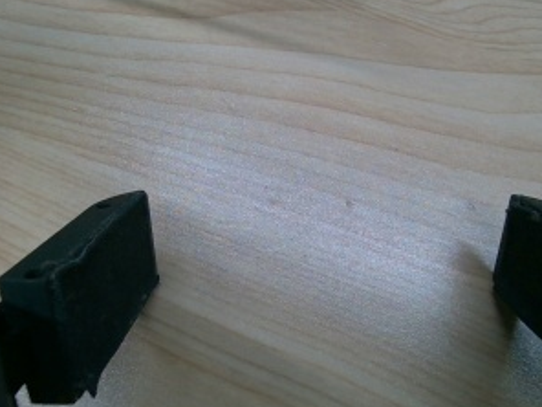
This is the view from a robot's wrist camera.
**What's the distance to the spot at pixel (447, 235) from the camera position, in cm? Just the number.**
10.2

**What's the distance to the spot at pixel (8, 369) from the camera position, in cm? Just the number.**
5.9

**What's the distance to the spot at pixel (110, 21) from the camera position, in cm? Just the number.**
14.2

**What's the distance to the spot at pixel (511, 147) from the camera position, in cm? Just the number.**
11.3

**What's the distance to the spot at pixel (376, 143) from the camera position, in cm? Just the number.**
11.5

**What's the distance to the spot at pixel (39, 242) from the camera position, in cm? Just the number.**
10.6

